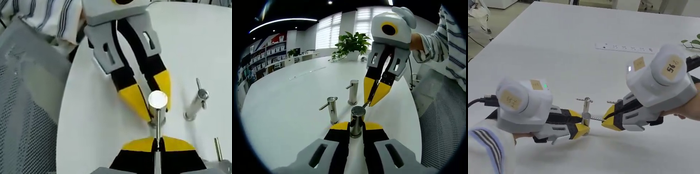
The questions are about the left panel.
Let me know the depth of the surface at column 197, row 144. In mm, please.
That's 138 mm.
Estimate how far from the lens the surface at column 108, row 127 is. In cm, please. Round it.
Looks like 18 cm.
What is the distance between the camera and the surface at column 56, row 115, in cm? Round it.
I'd estimate 24 cm.
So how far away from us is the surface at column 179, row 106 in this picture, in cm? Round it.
Its depth is about 17 cm.
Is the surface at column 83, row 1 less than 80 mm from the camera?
nope
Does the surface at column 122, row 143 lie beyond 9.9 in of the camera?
nope
